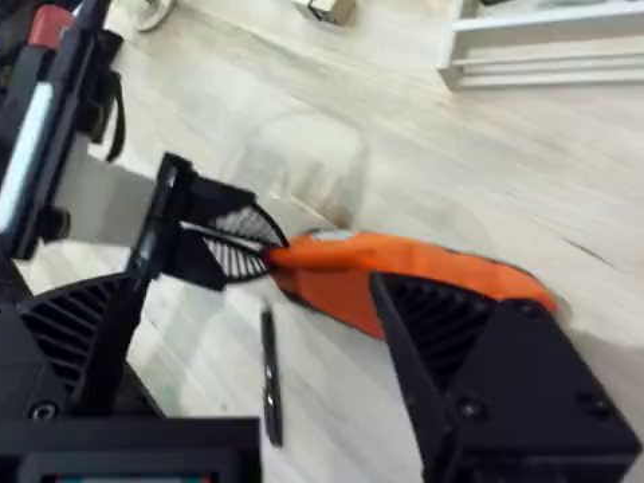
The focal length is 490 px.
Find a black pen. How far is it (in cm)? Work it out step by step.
Location: (273, 421)
Edges: (265, 302), (275, 445)
Size in the image = √((275 − 265)² + (445 − 302)²) = 143 px
Physical size ≈ 13.7 cm
Depth = focal length × physical size / size in the image = 490 × 13.7 / 143 = 46.9 cm
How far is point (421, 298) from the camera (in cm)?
15.4
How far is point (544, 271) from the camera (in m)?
0.37
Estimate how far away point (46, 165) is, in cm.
25.3
